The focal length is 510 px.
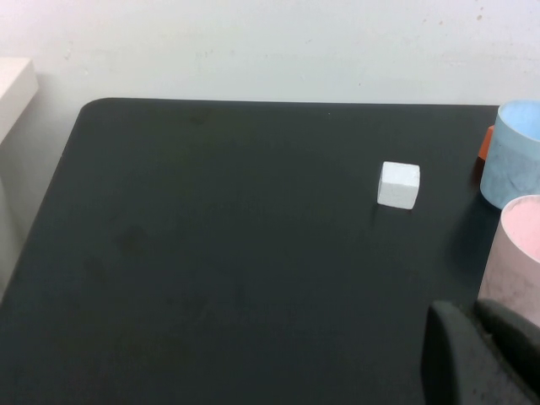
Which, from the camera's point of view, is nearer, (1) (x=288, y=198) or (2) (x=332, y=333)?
(2) (x=332, y=333)

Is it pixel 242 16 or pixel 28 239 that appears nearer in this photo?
pixel 28 239

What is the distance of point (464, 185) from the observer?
1.711ft

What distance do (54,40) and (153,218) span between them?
0.272 meters

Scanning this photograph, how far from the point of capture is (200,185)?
0.500 meters

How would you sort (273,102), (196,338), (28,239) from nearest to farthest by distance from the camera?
(196,338), (28,239), (273,102)

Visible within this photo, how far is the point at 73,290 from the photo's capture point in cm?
38.9

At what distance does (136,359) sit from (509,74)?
1.822 feet

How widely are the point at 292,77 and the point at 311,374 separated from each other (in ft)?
1.285

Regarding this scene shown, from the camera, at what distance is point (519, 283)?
0.315 meters

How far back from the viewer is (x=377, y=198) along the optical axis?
49.5cm

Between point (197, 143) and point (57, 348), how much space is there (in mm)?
273

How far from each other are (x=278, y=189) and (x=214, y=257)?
11.1cm

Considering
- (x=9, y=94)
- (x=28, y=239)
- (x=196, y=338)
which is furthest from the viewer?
(x=9, y=94)

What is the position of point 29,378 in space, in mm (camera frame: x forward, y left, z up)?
(332, 156, -110)

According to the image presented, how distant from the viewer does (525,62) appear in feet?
2.083

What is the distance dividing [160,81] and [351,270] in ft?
1.145

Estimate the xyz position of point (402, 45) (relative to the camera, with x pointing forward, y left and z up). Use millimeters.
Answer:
(611, -155, 192)

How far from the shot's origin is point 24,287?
0.390m

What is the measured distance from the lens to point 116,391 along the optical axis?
32.7 cm

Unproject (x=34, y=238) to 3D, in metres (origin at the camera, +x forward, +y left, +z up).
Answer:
(0.432, 0.198, -0.026)

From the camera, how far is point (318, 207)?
482 mm

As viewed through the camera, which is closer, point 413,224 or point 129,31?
point 413,224
